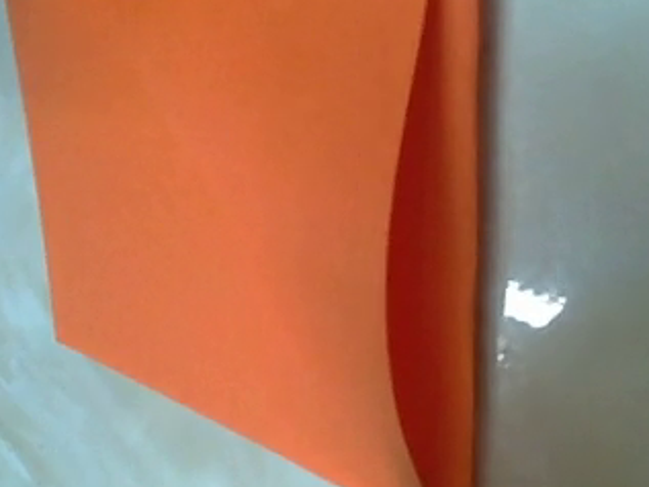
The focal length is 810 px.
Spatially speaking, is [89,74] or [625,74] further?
[89,74]

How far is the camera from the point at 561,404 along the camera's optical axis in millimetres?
78

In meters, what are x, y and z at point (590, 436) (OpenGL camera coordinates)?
(0.026, -0.019, -0.076)

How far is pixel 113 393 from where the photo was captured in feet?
0.477

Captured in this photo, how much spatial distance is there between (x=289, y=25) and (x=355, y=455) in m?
0.053

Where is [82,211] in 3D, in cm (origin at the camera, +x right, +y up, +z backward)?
(-3.9, 0.5, -13.4)

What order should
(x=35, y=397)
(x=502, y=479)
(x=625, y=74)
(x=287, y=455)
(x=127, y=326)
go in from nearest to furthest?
(x=625, y=74), (x=502, y=479), (x=287, y=455), (x=127, y=326), (x=35, y=397)

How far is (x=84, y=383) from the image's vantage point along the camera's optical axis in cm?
15.3

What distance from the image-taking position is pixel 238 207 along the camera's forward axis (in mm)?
105

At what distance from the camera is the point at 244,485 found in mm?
124

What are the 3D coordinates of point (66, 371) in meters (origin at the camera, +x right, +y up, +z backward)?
(-0.049, -0.024, -0.157)

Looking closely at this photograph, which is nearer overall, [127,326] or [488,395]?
[488,395]

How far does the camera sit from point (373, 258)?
0.090 m

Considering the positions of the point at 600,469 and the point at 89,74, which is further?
the point at 89,74

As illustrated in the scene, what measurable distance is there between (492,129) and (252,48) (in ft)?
0.108

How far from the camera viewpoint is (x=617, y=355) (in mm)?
72

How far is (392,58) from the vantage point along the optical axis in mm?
81

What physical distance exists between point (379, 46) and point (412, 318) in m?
0.029

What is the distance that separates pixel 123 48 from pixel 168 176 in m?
0.018

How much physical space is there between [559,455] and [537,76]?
0.038 meters

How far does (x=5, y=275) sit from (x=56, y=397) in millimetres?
26

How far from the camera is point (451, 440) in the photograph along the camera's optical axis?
0.293 ft

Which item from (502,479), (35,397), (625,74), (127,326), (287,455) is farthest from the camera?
(35,397)
